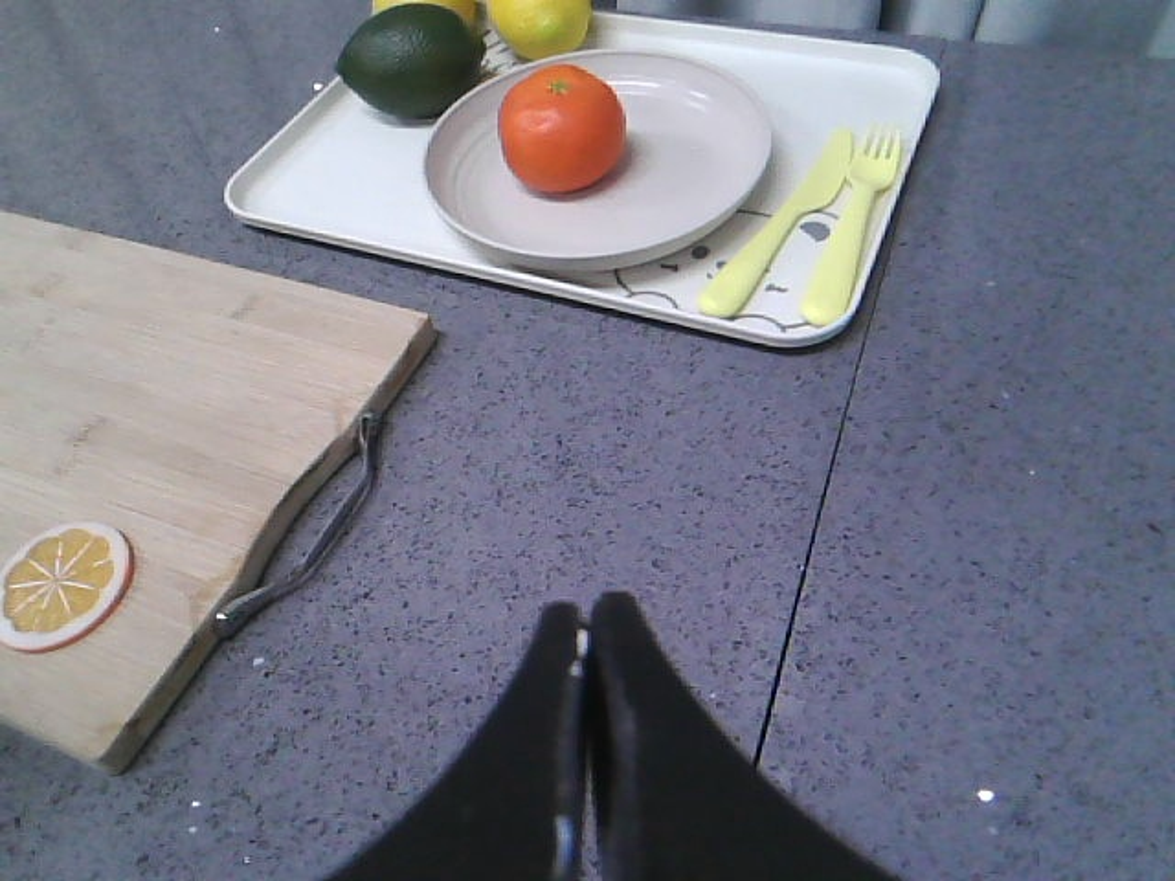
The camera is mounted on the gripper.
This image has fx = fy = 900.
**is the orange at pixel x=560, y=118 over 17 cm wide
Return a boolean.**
False

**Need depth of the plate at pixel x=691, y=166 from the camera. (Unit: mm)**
Somewhere near 534 mm.

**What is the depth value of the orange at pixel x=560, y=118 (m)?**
0.483 m or so.

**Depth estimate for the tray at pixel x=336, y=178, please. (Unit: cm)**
56.1 cm, roughly.

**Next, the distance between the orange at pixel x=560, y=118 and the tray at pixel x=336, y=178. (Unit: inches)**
That's roughly 6.3 in.

